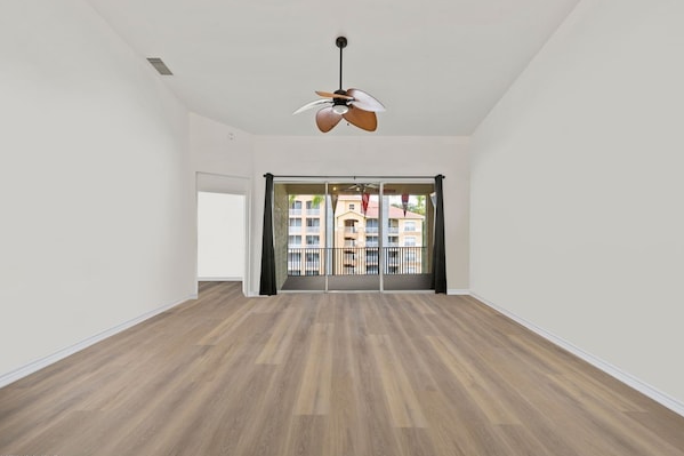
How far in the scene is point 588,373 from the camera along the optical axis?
214 centimetres

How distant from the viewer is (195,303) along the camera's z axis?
14.3 ft

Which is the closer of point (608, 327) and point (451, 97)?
point (608, 327)

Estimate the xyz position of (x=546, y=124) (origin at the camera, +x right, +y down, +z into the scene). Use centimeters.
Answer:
(212, -107, 293)

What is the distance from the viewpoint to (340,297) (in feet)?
15.9

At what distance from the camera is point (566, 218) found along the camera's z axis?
2603 mm

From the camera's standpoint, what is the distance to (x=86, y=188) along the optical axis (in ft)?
8.58

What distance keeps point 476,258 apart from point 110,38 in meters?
5.48

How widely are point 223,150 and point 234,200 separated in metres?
2.04

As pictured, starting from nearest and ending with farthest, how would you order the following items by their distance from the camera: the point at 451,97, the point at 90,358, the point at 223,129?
the point at 90,358, the point at 451,97, the point at 223,129

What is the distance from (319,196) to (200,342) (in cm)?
330

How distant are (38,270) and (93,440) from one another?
145 centimetres

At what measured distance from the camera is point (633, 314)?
1.96m

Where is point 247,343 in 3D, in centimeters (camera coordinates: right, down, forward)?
(-92, 113, 279)

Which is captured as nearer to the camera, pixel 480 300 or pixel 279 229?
pixel 480 300

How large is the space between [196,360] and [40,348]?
1.10 m

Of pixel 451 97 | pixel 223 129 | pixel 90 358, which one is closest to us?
pixel 90 358

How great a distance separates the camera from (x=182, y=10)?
2557 millimetres

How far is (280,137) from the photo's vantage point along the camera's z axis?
5238 mm

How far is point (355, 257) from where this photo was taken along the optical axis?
6.38 m

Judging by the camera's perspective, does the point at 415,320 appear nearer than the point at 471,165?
Yes

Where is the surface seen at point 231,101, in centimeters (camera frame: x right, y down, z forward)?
(-156, -179, 408)

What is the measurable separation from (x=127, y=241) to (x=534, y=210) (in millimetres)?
4477
